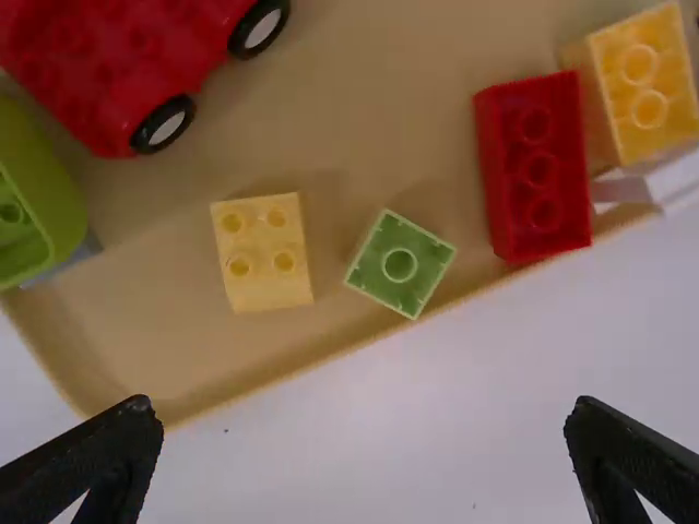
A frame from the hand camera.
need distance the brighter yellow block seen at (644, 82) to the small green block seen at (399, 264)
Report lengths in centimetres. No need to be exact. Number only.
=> 11
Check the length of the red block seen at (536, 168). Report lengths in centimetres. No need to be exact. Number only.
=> 7
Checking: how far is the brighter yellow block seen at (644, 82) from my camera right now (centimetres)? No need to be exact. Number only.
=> 15
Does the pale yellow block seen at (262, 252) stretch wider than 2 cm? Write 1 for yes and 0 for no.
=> 1
